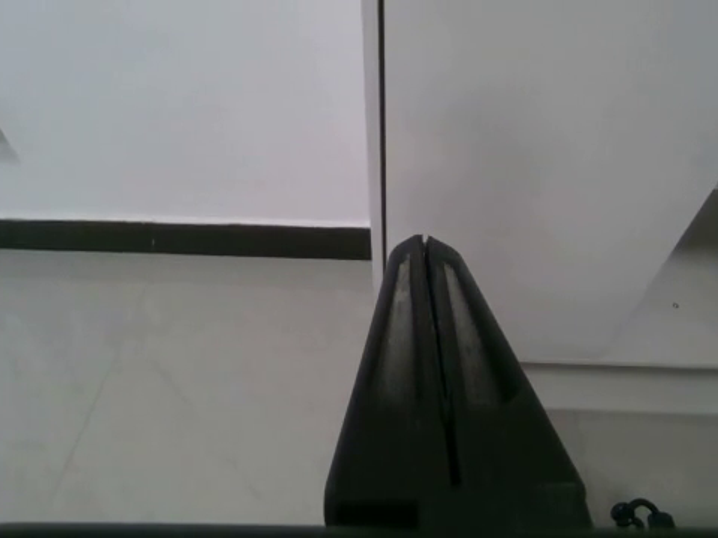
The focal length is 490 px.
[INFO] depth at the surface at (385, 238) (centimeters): 33.0
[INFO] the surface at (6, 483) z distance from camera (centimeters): 52.5
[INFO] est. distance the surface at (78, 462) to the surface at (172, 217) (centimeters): 30.4
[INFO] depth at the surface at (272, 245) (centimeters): 65.4
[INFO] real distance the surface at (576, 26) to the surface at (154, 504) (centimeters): 54.8
